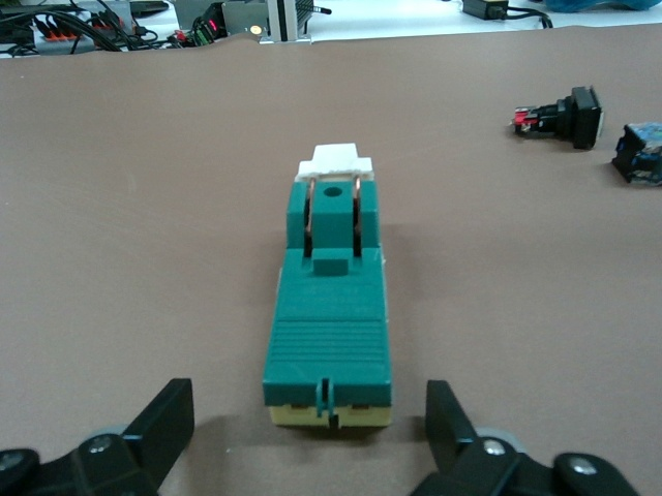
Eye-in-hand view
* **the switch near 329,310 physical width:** 43 mm.
